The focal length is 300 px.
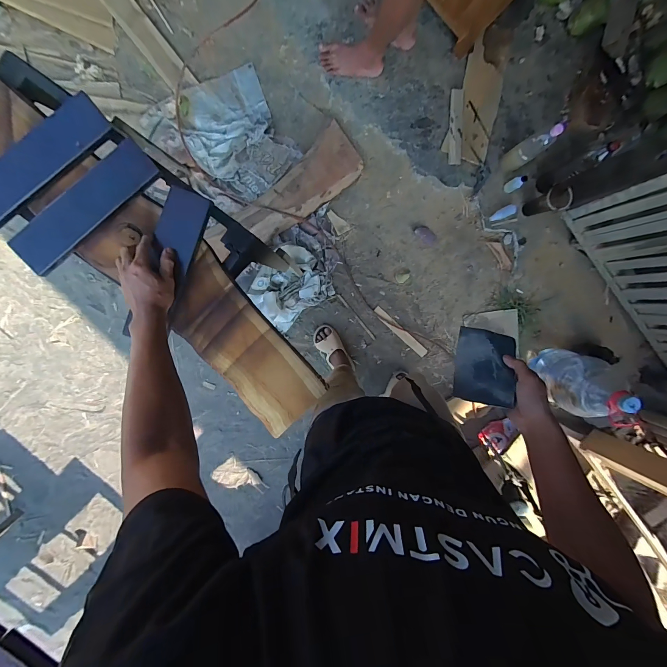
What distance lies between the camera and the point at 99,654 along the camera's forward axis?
0.155 meters

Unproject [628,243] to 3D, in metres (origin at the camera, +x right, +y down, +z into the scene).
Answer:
(1.107, -0.337, 1.134)

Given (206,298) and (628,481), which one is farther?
(628,481)

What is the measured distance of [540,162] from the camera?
1.247 meters

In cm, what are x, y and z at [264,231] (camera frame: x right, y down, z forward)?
(-30.1, -44.6, 131.8)

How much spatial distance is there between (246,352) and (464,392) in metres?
0.447

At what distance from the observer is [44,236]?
585mm

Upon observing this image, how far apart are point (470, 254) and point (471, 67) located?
73.0cm

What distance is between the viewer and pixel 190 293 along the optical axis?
2.008 ft

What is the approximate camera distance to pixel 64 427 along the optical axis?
4.459 feet

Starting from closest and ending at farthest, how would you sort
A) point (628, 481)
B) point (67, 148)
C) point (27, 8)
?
point (67, 148), point (27, 8), point (628, 481)

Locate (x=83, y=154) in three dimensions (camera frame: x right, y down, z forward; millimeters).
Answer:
(-469, -336, 568)

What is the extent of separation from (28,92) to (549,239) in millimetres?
1690

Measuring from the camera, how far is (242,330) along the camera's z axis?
0.628m

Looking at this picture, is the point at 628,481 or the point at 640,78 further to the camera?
the point at 628,481

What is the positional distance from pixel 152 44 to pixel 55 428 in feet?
5.481

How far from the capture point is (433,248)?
137.9 centimetres

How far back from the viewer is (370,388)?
146.1 centimetres

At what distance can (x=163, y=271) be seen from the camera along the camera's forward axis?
1.797 ft

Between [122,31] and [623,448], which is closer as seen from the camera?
[122,31]

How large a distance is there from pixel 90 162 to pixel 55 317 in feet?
3.505

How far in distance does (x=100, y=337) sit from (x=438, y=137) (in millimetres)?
1692

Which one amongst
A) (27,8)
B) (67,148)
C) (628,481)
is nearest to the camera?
(67,148)
